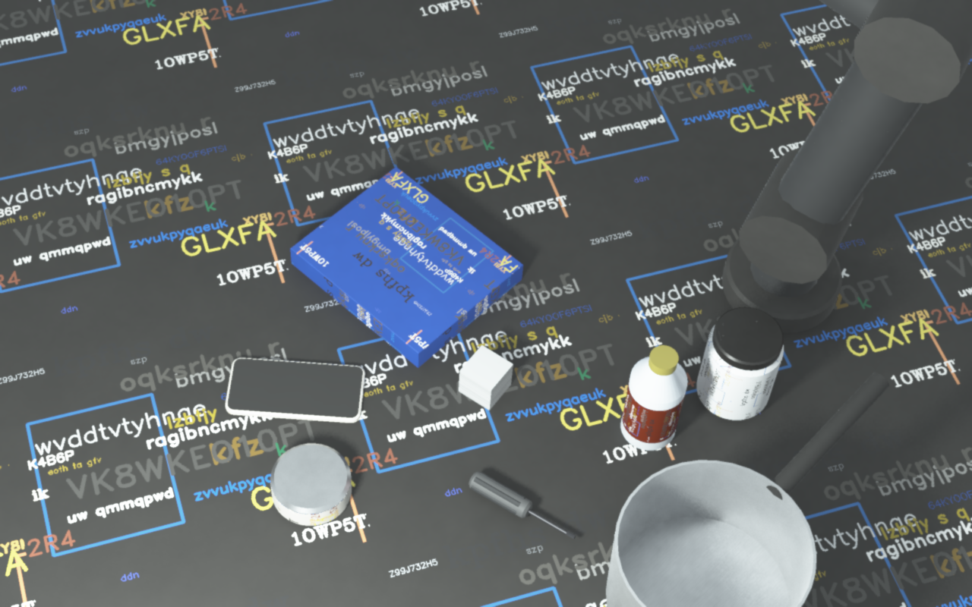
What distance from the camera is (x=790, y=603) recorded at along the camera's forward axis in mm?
1809

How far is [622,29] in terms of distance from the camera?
2.281m

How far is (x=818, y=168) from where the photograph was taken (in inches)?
71.46

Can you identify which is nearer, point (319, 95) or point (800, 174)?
point (800, 174)

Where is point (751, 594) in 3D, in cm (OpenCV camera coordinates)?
(27.7, 30.3, 181.6)

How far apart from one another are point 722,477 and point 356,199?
0.564 metres

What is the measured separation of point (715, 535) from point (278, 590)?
1.525ft

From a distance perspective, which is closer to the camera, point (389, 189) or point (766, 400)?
point (766, 400)

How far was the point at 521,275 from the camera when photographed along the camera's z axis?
2.031m

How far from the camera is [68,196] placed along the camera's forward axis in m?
2.083

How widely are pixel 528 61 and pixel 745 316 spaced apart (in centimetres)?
53.3

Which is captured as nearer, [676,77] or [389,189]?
[389,189]

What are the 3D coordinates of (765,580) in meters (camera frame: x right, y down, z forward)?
(0.292, 0.291, 1.826)

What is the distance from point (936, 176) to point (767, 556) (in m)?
0.591

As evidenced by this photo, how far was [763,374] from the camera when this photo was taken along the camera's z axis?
6.121 feet

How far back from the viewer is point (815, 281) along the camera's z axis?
6.574 ft

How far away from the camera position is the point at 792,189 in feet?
6.130
